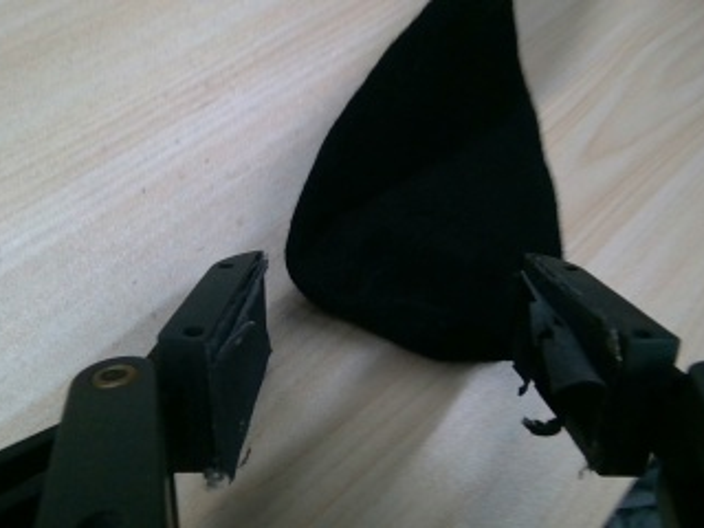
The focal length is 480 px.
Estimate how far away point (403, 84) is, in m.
0.131
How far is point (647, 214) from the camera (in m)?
0.147
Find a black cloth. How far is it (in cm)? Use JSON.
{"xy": [425, 210], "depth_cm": 11.9}
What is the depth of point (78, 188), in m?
0.116
